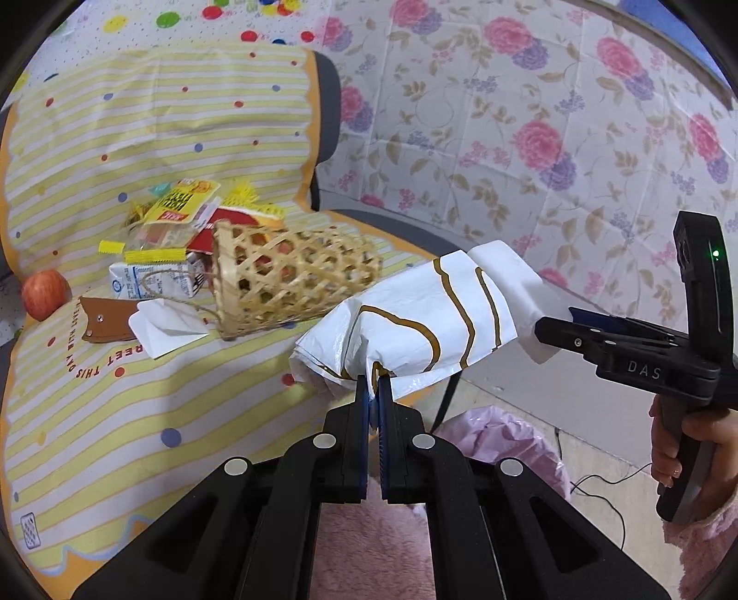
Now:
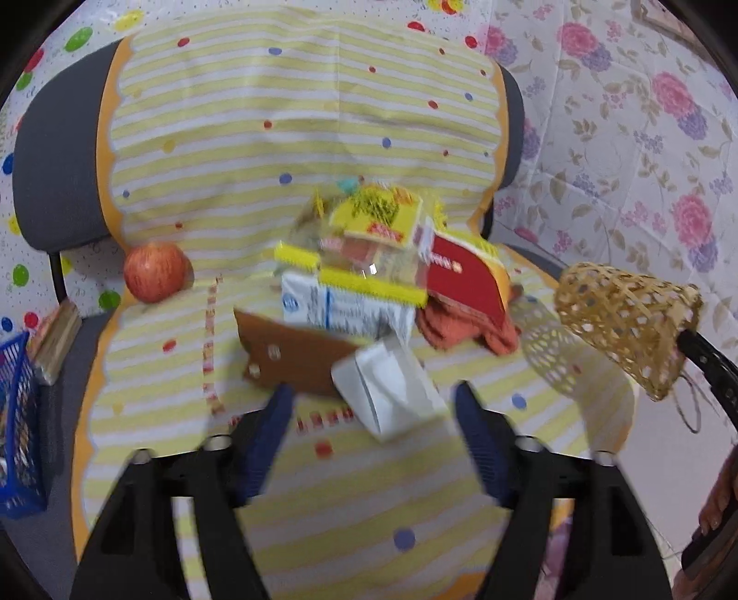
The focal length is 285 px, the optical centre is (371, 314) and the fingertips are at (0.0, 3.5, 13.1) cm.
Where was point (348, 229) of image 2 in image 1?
[147, 221]
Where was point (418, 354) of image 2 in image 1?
[197, 302]
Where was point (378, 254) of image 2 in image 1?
[168, 233]
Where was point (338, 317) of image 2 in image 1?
[145, 288]
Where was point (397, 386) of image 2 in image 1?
[162, 319]
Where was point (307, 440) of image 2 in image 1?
[111, 369]
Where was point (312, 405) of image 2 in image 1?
[120, 347]
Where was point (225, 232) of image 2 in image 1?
[86, 251]
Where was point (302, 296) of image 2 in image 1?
[121, 278]
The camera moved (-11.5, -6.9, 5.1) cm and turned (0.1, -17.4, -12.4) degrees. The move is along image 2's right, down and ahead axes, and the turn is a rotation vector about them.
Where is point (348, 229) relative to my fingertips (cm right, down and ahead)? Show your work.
In image 1: (147, 221)
Lens distortion: too large to triangulate
Estimated depth ≈ 22.3 cm
Right of the camera ≈ -1.8 cm
Down from the camera ≈ -6.9 cm
From the fingertips = (right, down, depth) - fingertips = (-1.8, -6.9, 22.3) - (0.0, 3.5, 13.1) = (-1.8, -10.4, 9.2) cm
Would the fingertips close on that exact spot? no
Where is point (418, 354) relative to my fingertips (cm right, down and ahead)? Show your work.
In image 1: (197, 302)
Lens distortion: too large to triangulate
Estimated depth ≈ 22.1 cm
Right of the camera = (x - centre x) × depth / focal length = (418 - 371) × 22.1 / 285 = 3.6 cm
Down from the camera = (y - centre y) × depth / focal length = (354 - 314) × 22.1 / 285 = 3.1 cm
From the fingertips = (right, down, depth) - fingertips = (3.6, 3.1, 22.1) - (0.0, 3.5, 13.1) = (3.6, -0.4, 9.0) cm
Would the fingertips close on that exact spot? no
